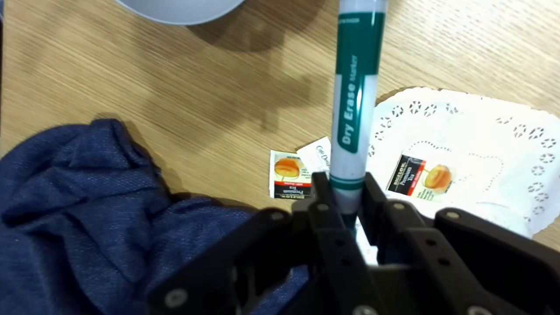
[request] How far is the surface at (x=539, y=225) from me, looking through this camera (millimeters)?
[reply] 361 mm from the camera.
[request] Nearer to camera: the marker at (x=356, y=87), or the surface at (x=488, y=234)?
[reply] The closer one is the surface at (x=488, y=234).
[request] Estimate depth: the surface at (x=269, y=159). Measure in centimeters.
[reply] Somewhere near 37.5 cm.
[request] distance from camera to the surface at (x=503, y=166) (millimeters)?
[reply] Close to 337 mm.
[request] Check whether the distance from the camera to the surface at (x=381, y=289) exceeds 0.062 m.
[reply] yes
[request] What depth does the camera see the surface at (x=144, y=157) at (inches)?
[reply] Looks like 15.0 in.
